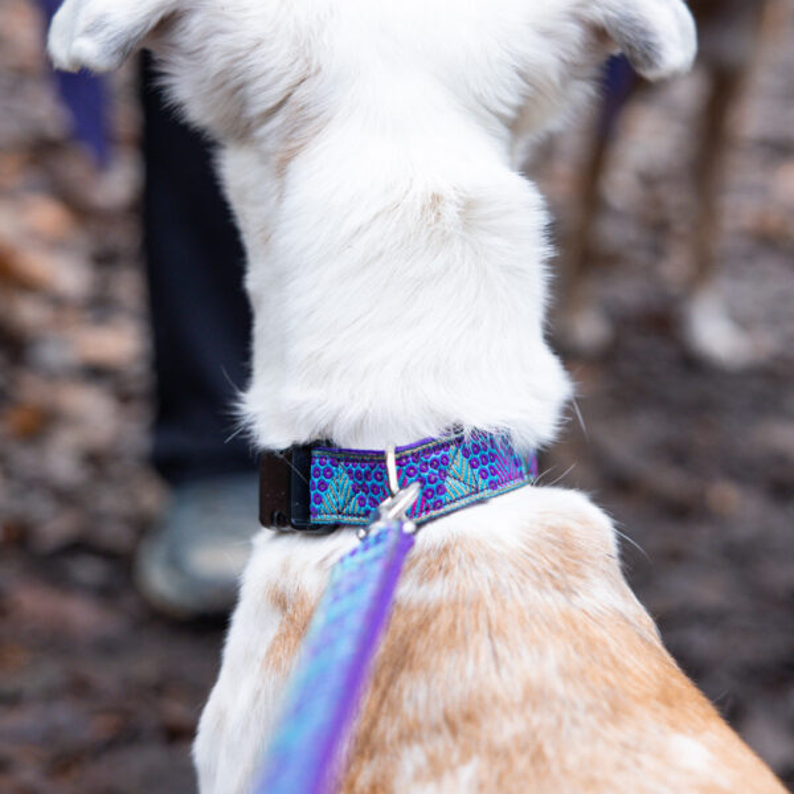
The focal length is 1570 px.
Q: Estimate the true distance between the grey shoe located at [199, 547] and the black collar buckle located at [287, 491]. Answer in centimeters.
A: 43.0 centimeters.
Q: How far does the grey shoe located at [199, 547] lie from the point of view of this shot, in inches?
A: 42.8 inches.
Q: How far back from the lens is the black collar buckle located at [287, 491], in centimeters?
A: 67.1 centimeters.
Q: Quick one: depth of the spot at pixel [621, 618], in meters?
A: 0.637 meters.
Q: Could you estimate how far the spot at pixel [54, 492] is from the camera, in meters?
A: 1.171 meters.
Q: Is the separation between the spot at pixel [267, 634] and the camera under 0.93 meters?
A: Yes.
